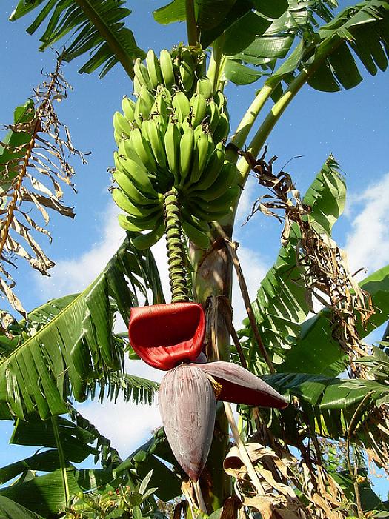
Input: Estimate how far from the lens the banana tree trunk is.
Output: Estimated at 2.19m.
Input: the bunch of green bananas further than 3m from cam
Return a boolean.
Output: False
Input: For pixel 72,354 and the green banana at 173,149, how much farther from the camera is the first?
Output: The gap is 0.34m.
Input: Tell me how far into the scene the green banana leaf at 287,272 sits, measured from the camera.
Output: Depth: 3.08m.
Input: Report the depth value at pixel 315,56.
Output: It's roughly 2.89m from the lens.
Input: Has pixel 159,138 got more than 4m of space between it and the camera? Return a boolean.
Output: False
Input: How far away from the viewer does pixel 360,427 sit?
Output: Depth: 2.18m.
Input: How far off is the bunch of green bananas at 172,148 from the green banana leaf at 287,272?
Output: Estimated: 1.18m.
